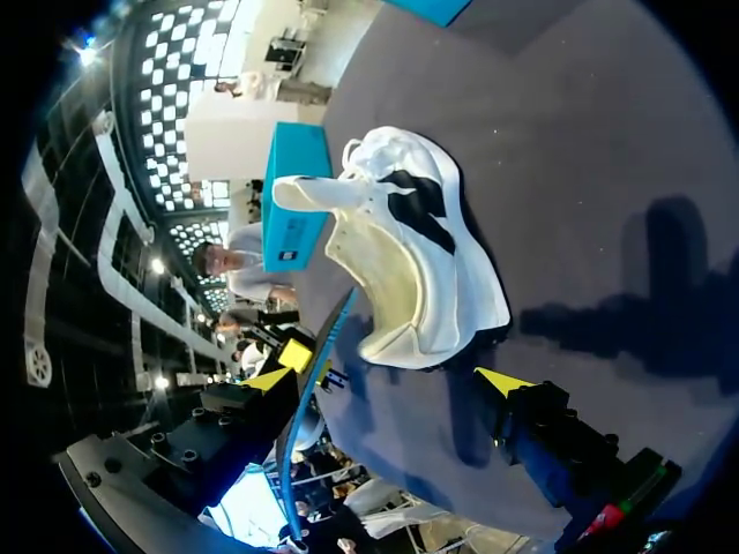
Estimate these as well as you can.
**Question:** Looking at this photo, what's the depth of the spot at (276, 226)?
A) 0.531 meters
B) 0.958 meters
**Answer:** A) 0.531 meters

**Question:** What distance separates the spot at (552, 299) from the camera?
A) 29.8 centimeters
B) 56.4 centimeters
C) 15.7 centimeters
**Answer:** C) 15.7 centimeters

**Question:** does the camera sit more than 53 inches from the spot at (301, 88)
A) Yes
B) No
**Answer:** A) Yes

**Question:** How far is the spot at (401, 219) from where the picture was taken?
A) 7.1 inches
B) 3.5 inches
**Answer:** A) 7.1 inches

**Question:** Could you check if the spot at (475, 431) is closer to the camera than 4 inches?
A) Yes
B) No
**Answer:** B) No

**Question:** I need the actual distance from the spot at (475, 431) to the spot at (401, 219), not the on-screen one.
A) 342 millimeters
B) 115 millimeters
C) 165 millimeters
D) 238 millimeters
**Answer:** D) 238 millimeters

